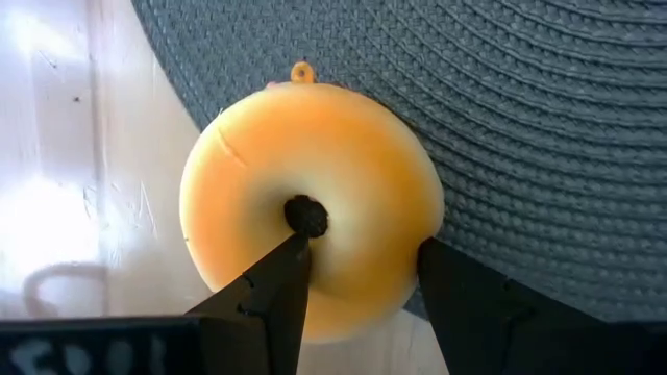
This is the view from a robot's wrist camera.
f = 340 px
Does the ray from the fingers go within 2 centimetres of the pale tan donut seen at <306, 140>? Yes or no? No
